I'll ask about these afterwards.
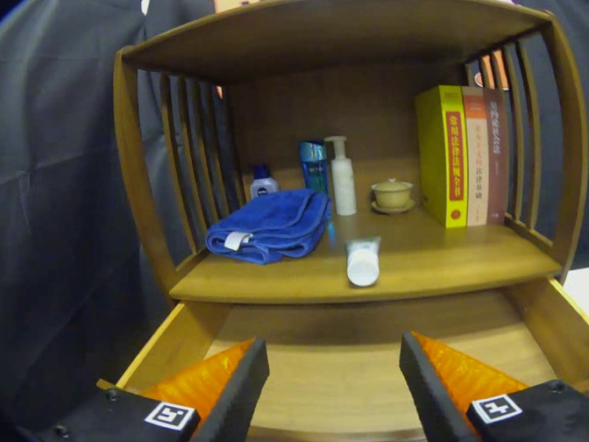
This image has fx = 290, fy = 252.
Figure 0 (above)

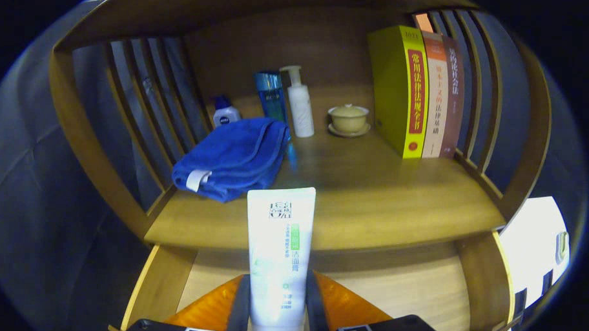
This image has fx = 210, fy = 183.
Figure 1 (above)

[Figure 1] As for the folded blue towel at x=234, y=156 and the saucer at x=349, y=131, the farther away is the saucer.
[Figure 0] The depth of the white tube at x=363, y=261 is 32.0 centimeters.
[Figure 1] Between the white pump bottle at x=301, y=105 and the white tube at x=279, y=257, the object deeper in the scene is the white pump bottle.
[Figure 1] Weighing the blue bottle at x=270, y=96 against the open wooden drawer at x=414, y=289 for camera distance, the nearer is the open wooden drawer.
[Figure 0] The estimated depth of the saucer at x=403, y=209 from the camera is 54.5 centimeters.
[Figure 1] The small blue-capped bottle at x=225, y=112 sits 45.9 centimeters from the camera.
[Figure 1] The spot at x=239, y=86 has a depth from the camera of 46.3 centimeters.
